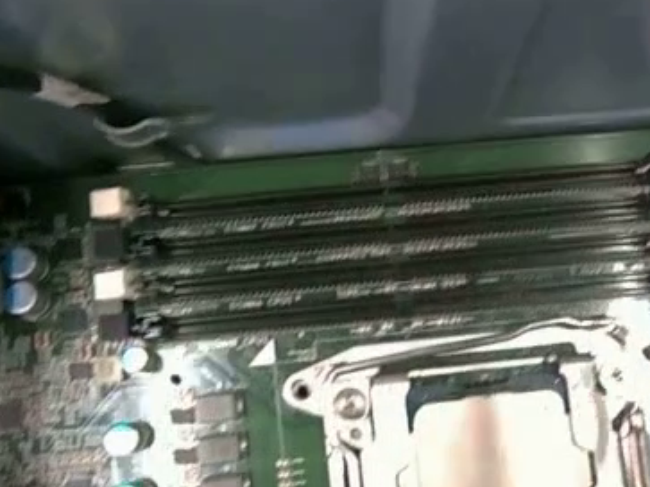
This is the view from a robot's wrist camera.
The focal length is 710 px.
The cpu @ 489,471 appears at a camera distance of 17.2 cm.
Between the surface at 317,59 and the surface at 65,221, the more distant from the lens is the surface at 65,221.
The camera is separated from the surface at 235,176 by 19.9 cm.
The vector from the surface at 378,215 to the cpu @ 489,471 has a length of 7.3 cm.
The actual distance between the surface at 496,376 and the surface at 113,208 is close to 10.4 cm.
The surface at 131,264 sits 18.2 cm from the camera.
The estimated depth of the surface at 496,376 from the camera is 17.9 cm.
